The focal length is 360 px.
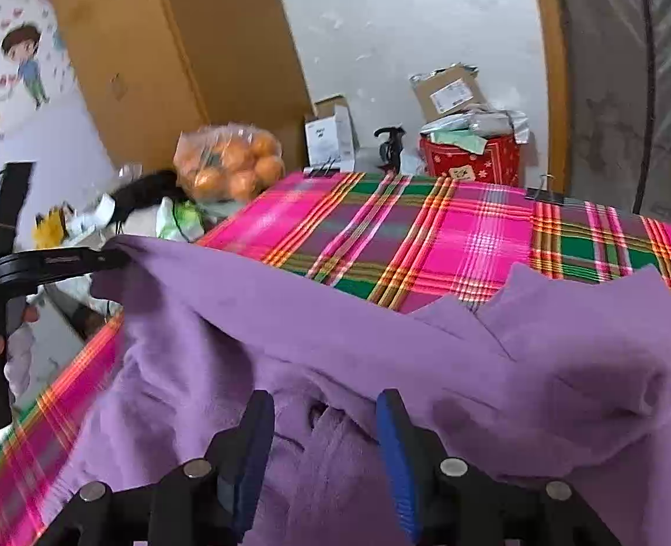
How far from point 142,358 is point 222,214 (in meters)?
0.634

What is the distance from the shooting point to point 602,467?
0.429 ft

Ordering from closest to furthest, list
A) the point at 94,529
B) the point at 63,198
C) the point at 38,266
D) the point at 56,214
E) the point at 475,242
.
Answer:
the point at 94,529
the point at 38,266
the point at 475,242
the point at 56,214
the point at 63,198

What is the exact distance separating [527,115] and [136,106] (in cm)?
138.7

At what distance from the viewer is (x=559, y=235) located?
0.312m

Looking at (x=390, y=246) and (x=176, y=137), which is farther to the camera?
(x=176, y=137)

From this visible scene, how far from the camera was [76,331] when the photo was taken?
1090 mm

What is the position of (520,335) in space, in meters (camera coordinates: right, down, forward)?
(0.116, 0.037, 0.203)

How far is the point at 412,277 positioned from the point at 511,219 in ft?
0.465

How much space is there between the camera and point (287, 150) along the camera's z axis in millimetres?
1355

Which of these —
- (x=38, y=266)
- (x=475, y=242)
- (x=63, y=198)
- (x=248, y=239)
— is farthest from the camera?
(x=63, y=198)

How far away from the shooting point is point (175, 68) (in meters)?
0.907

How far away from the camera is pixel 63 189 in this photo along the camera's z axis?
1280 mm

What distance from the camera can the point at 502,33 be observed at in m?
0.882

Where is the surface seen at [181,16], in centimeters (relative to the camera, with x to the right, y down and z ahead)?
(-45.8, -80.6, 82.2)

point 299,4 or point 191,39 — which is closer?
point 191,39

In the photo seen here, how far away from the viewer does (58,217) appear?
1084 millimetres

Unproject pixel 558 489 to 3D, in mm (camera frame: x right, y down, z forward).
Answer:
(52, 48, 59)

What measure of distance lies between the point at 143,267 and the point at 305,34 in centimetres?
133.8

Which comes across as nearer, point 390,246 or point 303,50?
point 390,246

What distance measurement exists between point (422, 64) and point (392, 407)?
131.3cm

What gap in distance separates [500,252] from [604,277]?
103mm

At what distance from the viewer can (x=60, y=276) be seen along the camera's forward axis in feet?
0.746
